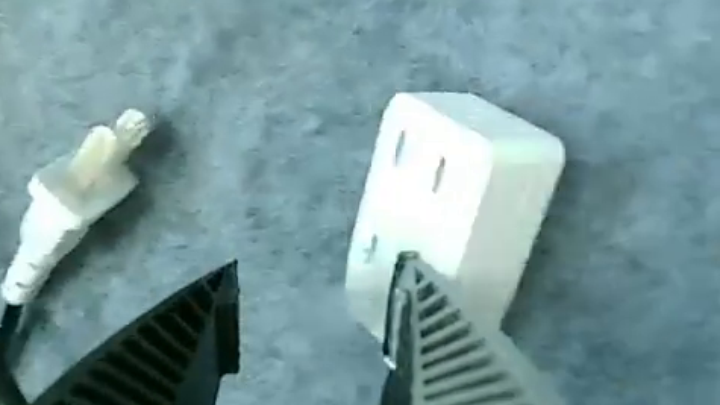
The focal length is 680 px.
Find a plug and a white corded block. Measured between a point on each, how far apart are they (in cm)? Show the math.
Plug: pixel (87, 182), depth ≈ 13.8 cm
White corded block: pixel (461, 182), depth ≈ 12.1 cm
Difference across the image ≈ 7.1 cm
Depth difference = 13.8 - 12.1 = 1.7 cm
Distance = sqrt(difference across the image^2 + depth difference^2) = sqrt(7.1^2 + 1.7^2) = 7.3 cm
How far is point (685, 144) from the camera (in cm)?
13.7
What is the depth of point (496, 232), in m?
0.123
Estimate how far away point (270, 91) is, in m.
0.144
